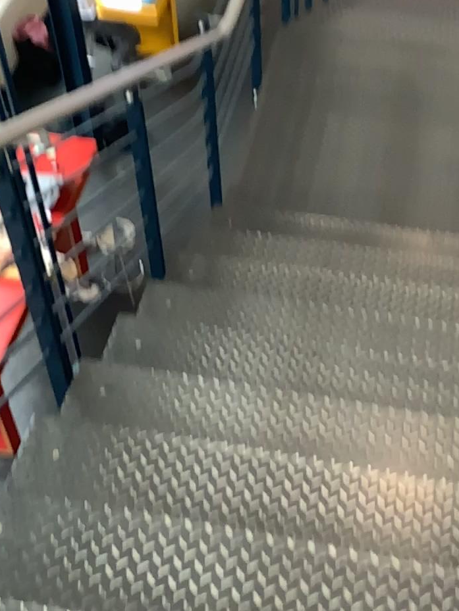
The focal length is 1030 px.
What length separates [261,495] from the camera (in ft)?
8.10

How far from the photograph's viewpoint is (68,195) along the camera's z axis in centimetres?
280

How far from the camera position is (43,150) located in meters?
2.61

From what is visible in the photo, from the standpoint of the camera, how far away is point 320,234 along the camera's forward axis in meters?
4.36

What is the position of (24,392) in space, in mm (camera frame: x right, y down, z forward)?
(-514, 215, 2639)

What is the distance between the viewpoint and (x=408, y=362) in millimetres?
3199

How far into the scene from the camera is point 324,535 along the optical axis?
7.62 feet

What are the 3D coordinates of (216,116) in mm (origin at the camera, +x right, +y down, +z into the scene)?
(-61, -866, 4682)

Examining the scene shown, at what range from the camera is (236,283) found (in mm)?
3770

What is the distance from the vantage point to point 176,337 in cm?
324

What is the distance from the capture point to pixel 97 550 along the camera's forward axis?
222 cm
